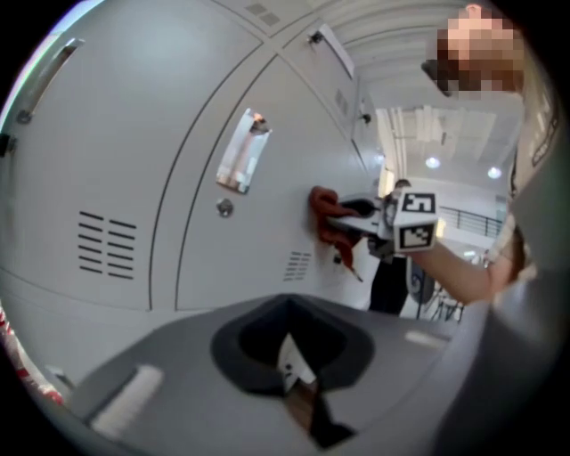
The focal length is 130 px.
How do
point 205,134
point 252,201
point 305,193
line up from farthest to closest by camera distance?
point 305,193 → point 252,201 → point 205,134

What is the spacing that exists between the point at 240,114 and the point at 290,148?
92 mm

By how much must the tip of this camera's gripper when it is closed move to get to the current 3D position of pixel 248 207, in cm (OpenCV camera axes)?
(-5.7, -8.0, 6.2)

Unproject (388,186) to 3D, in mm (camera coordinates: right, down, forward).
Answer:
(4626, -1894, 5061)

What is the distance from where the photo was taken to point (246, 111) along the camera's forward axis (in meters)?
0.14

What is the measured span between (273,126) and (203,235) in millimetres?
177

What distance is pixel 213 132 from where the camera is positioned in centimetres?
11.9

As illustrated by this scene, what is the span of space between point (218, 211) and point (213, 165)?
5.3 cm

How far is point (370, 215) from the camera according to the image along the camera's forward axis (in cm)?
21.8

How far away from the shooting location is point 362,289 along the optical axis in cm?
74.7

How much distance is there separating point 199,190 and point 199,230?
0.145ft

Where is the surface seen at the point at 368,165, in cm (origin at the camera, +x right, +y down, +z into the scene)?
(34.0, -26.3, 47.6)

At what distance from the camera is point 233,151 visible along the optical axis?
0.14 meters

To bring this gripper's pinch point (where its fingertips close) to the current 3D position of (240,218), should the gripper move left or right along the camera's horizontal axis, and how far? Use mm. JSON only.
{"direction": "left", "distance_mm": 68}

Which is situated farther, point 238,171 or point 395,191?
point 395,191

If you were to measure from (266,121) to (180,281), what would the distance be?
9.28 inches

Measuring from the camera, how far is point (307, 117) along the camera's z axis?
206 millimetres

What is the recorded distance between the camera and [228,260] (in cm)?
16.7

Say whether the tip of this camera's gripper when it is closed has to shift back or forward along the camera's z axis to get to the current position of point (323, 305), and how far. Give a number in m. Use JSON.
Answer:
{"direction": "back", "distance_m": 0.022}

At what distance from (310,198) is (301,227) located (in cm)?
5.8

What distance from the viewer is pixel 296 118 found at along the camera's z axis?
0.19 m

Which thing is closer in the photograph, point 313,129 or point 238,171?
point 238,171

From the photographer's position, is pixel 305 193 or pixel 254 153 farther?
pixel 305 193

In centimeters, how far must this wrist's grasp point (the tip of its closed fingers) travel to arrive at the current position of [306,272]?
20.1

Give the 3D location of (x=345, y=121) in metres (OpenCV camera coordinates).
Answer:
(0.165, -0.300, 0.299)

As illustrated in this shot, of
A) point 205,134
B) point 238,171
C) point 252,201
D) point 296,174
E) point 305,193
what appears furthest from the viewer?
point 305,193

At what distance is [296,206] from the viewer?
0.23 m
